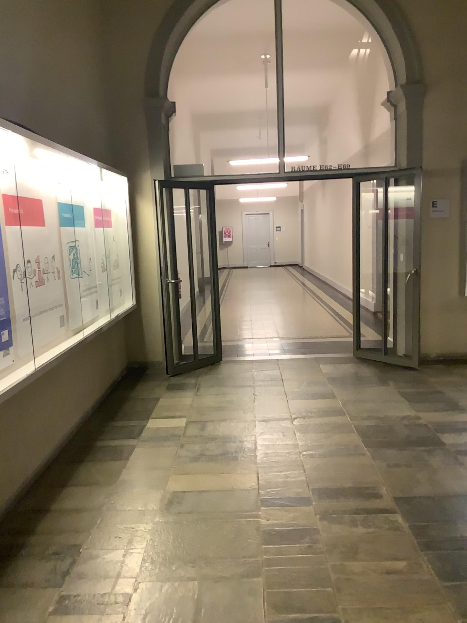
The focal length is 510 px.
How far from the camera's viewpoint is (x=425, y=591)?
2182 millimetres

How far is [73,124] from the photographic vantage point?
4.28m

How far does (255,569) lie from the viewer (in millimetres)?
2377

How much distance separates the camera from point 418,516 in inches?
107

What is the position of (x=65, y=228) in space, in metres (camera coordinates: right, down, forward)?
(-1.28, -0.58, 3.94)

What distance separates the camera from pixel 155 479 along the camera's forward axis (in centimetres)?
328

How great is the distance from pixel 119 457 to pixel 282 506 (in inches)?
51.2

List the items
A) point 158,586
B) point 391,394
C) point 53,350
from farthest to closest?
point 391,394
point 53,350
point 158,586

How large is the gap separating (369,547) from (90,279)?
3.11 m

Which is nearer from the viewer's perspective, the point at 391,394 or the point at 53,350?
the point at 53,350

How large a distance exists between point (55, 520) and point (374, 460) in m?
2.01

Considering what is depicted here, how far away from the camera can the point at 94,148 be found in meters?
4.83

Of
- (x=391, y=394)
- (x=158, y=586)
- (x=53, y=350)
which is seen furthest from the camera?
(x=391, y=394)

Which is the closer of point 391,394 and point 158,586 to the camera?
point 158,586

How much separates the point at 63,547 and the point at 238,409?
2.13 m

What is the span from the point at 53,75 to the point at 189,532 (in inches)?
134

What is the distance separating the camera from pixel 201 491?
10.2 feet

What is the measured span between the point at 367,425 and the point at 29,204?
2914 mm

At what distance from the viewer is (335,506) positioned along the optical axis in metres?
2.86

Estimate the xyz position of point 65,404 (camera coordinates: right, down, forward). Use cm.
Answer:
(-127, 76, 391)

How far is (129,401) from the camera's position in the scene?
15.8 feet

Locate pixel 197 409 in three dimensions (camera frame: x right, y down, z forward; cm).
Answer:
(-31, 92, 455)
